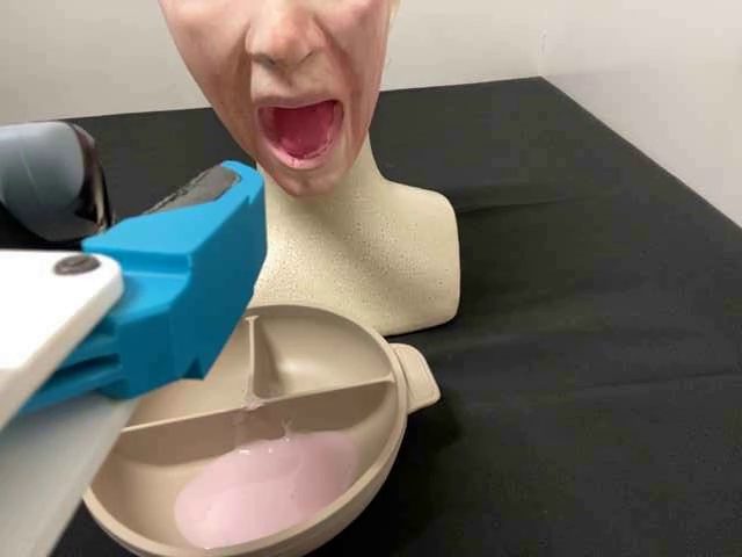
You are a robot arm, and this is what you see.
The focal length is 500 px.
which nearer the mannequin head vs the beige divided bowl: the mannequin head
